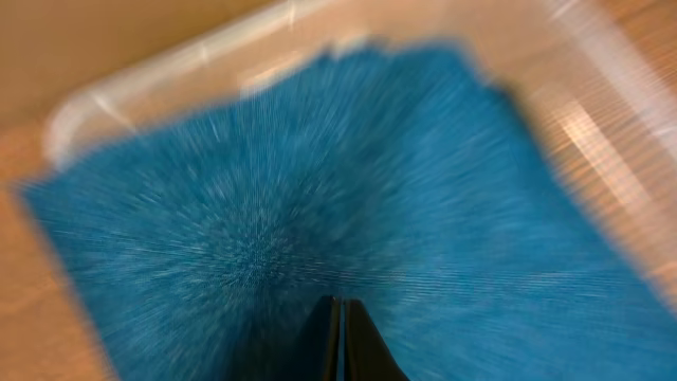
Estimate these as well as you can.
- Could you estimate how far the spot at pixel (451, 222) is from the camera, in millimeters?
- 281 mm
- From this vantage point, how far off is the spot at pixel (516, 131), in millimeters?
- 302 mm
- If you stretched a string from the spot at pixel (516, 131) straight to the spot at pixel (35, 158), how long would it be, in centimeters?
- 42.9 cm
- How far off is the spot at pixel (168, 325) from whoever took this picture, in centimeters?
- 26.1 cm
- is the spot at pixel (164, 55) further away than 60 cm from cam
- no
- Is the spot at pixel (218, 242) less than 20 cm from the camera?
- no
